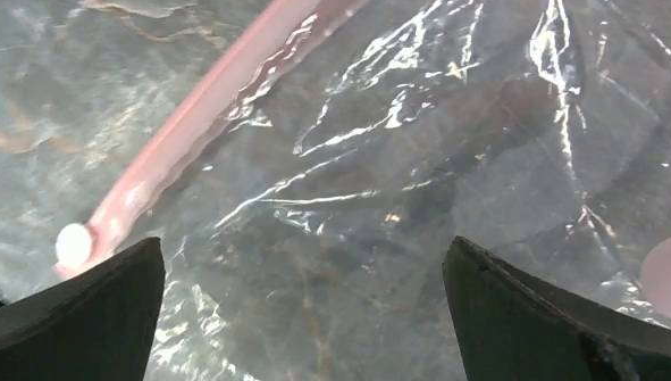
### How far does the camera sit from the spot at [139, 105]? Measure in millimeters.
179 mm

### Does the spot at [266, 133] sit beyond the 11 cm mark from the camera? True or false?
True

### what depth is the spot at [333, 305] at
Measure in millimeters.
192 mm

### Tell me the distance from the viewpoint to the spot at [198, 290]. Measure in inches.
7.4 in

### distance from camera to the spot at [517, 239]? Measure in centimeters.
19.1 cm

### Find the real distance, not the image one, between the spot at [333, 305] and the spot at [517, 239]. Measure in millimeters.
75 mm

